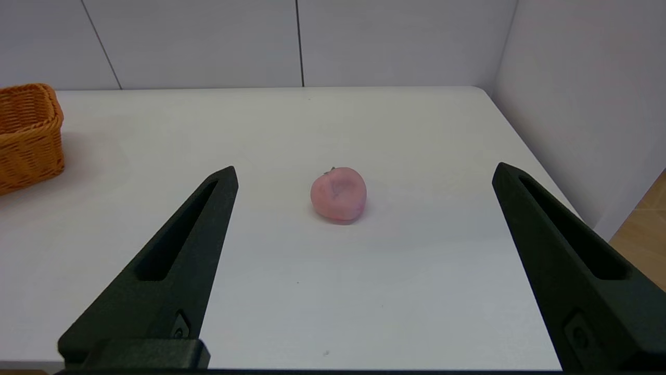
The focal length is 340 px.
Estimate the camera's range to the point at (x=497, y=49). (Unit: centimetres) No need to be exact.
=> 64
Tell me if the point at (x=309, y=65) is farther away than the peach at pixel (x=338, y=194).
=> yes
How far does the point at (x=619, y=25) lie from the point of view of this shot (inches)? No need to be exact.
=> 14
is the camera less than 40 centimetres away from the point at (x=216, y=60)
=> no
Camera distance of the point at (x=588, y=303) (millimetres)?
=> 73
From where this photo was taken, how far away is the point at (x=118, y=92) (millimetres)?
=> 713
